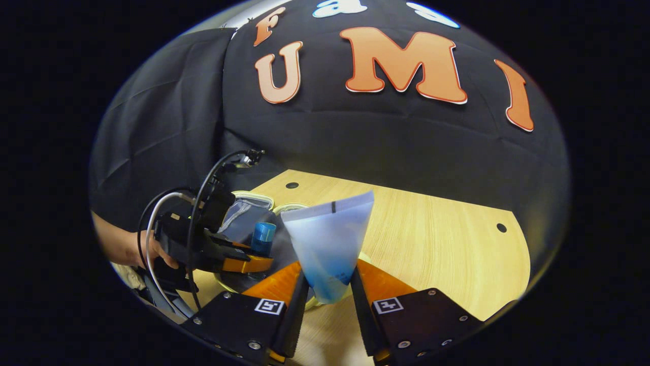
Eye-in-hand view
Please tell me the depth of point 312,108 as seen from the camera. Measure in centimeters. Reply in plain English. Answer: The camera is 51.6 cm from point 312,108.
How far is point 348,248 from where the picture was taken? Measure in centimeters. Reply in plain English. Answer: Estimated at 8.9 cm.
Which is the more faraway one, point 353,70 or point 290,273? Reply in plain English. Answer: Point 353,70 lies farther out.
Which is nearer to us in this shot, point 426,257 or point 385,108? Reply in plain English. Answer: Point 426,257, by the look of it.
